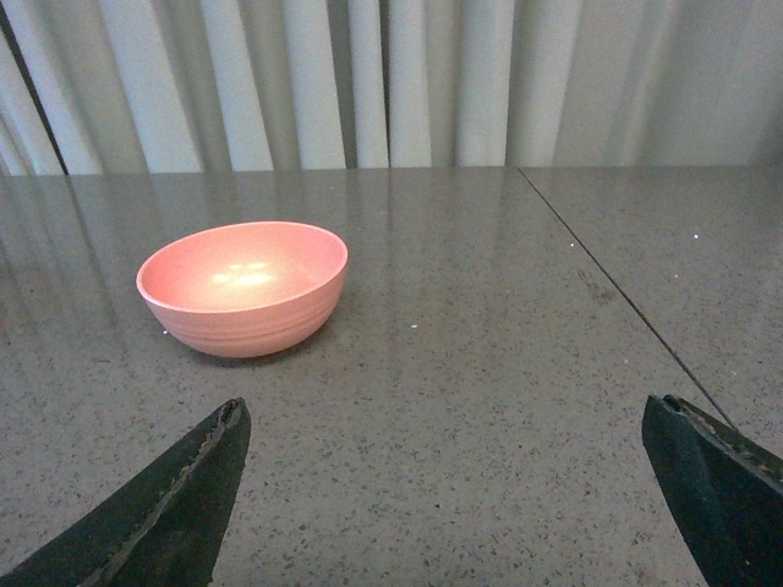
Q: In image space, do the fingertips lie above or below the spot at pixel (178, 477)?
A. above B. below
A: A. above
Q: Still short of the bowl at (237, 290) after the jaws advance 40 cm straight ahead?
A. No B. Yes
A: A. No
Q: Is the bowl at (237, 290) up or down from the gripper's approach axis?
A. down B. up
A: A. down
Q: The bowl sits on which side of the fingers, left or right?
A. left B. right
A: A. left
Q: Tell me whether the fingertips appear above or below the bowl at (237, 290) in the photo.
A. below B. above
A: A. below
